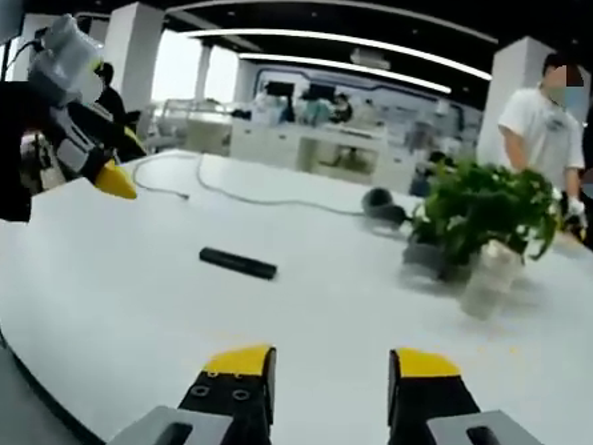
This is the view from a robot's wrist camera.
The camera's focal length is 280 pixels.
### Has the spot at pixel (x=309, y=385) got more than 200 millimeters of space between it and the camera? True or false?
True.

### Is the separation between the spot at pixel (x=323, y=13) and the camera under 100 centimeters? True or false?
False.

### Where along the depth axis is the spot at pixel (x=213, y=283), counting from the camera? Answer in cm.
44.8 centimeters.

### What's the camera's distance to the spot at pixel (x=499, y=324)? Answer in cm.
39.9 centimeters.

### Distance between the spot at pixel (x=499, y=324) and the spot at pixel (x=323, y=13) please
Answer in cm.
400.4 centimeters.

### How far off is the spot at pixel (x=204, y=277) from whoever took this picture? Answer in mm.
455 millimeters.

